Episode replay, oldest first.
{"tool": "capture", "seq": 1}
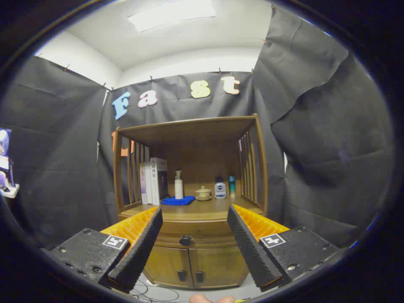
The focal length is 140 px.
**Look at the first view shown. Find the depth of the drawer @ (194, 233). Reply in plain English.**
About 386mm from the camera.

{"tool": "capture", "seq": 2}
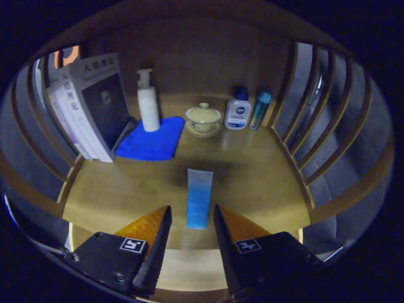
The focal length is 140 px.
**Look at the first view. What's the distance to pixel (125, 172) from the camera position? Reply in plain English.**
Close to 1019mm.

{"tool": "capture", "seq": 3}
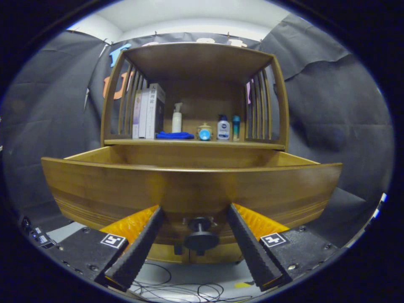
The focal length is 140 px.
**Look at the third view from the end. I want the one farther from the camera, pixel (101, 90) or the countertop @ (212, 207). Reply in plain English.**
Pixel (101, 90) is the farther one.

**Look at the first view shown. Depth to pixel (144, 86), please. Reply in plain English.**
I'd estimate 1266mm.

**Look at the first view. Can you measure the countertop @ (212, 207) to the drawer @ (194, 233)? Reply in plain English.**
About 202mm, straight-line.

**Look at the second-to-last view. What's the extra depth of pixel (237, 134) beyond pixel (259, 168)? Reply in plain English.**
Around 73mm deeper.

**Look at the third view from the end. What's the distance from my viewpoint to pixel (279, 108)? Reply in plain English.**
Around 927mm.

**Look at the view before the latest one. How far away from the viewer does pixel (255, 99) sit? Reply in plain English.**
317mm from the camera.

